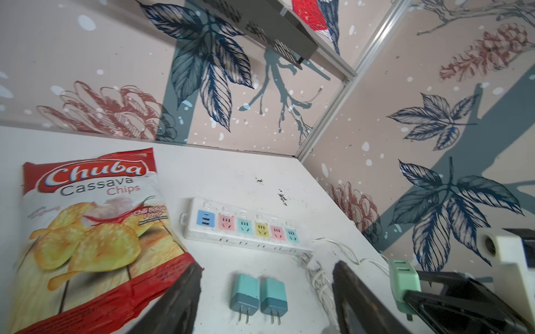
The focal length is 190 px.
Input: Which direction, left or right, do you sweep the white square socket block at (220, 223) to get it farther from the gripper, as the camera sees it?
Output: Left.
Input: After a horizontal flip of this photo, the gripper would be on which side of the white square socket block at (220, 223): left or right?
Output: Left.
